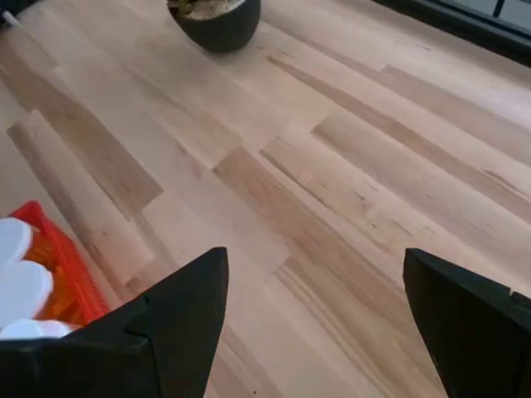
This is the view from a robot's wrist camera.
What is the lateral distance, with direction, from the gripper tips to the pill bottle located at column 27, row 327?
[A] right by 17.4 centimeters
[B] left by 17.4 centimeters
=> [B]
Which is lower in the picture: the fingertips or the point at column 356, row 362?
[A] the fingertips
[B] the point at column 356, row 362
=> [B]
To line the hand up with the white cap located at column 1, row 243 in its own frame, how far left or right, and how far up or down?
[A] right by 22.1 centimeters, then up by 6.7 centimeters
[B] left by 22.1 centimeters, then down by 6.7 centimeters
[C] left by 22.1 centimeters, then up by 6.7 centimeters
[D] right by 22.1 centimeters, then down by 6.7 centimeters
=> [B]
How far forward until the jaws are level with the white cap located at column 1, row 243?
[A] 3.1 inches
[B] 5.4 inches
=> [B]
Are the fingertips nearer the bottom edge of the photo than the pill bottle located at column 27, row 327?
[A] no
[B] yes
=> [A]
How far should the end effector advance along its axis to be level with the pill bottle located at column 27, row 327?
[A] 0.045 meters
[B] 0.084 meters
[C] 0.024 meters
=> [B]
